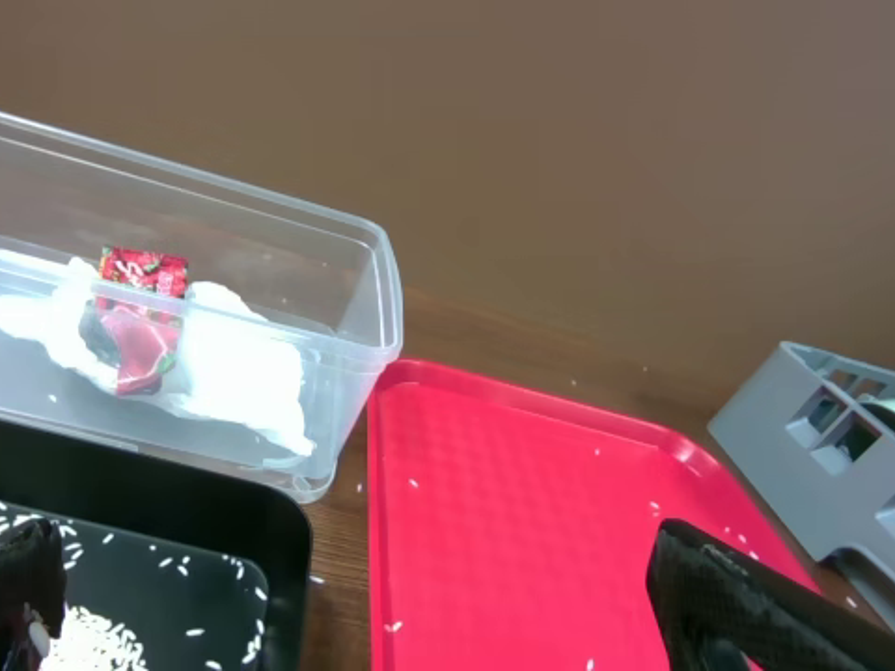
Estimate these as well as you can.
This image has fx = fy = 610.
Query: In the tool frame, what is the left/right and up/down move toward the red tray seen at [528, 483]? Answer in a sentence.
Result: Shift 112 millimetres to the right and 193 millimetres down.
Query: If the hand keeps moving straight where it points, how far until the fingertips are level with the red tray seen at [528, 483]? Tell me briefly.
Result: 249 millimetres along the approach axis.
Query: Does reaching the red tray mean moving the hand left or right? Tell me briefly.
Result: Right for the red tray.
